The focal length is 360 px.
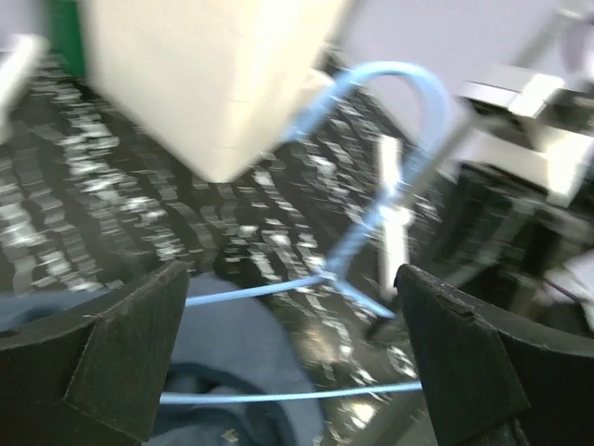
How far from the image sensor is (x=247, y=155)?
538 millimetres

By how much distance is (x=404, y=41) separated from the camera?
81.7 centimetres

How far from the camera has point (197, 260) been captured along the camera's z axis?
18.25 inches

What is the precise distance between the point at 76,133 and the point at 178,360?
1.185ft

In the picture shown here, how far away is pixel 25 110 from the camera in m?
0.491

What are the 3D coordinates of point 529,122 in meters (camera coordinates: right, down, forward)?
(0.116, -0.052, 0.180)

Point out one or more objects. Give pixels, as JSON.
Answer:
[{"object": "cloth", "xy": [233, 357]}]

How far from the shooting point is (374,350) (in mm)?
484

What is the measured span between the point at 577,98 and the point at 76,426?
229 millimetres

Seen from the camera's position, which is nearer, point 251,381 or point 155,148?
point 251,381

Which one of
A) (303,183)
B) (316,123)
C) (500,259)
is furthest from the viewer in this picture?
(316,123)

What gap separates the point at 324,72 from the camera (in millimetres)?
815

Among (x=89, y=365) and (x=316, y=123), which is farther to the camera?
(x=316, y=123)

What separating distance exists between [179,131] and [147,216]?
13.0cm

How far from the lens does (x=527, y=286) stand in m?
0.212

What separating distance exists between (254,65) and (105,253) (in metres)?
0.277

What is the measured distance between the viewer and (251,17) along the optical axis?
34.5cm

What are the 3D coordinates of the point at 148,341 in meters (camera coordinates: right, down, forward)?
(-0.045, 0.034, 0.107)
